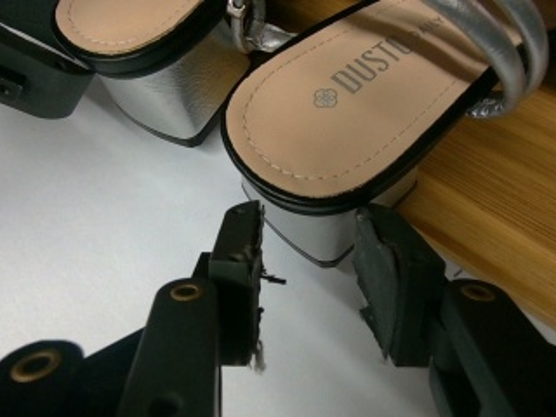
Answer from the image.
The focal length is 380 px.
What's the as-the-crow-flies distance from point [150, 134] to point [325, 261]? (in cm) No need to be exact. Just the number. 11
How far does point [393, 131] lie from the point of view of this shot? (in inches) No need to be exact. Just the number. 3
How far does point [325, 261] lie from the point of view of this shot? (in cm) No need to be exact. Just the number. 14
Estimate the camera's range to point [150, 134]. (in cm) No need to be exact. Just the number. 18
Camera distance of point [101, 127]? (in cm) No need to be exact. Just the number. 19
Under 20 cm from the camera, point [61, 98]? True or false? true
